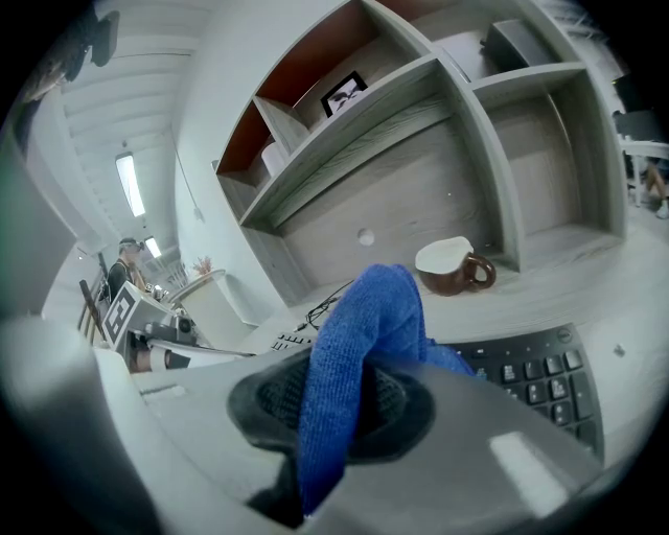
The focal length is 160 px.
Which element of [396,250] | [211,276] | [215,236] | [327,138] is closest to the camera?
[327,138]

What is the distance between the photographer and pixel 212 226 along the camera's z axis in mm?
1056

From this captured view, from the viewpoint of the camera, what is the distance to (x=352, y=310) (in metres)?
0.088

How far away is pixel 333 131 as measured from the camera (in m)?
0.229

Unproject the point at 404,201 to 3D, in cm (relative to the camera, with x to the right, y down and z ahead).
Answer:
(15.9, -15.3, 33.4)

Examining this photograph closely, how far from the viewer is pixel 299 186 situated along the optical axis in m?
0.425

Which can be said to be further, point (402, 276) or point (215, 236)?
point (215, 236)

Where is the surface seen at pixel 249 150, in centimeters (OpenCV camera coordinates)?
(-29.0, -38.9, 41.8)

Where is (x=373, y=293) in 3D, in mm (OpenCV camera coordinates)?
(23, 16, 95)

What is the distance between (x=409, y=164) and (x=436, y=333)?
0.331 metres

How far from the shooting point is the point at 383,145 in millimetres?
280

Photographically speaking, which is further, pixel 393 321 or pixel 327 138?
pixel 327 138

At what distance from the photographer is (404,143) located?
0.270 meters

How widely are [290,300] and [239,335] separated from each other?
88.1 cm

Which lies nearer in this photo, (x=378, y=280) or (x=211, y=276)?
(x=378, y=280)

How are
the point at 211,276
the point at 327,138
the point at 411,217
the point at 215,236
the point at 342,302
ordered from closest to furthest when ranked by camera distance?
the point at 342,302 < the point at 327,138 < the point at 411,217 < the point at 211,276 < the point at 215,236

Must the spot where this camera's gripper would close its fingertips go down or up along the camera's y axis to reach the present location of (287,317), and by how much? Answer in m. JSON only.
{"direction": "down", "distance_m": 0.106}

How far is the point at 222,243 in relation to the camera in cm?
108.0

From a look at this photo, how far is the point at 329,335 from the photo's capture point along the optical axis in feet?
0.260

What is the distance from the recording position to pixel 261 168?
0.484m

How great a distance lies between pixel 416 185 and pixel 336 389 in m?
0.382

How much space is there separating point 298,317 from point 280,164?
0.407 metres

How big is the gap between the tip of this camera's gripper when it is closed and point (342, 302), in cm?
3.5

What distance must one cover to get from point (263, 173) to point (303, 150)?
33.0cm

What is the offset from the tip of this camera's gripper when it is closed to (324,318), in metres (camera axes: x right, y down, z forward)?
(-0.019, 0.067, 0.248)

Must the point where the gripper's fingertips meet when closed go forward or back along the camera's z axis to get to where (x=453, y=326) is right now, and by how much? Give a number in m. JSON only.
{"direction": "forward", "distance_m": 0.063}

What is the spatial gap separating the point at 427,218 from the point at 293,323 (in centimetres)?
43.0
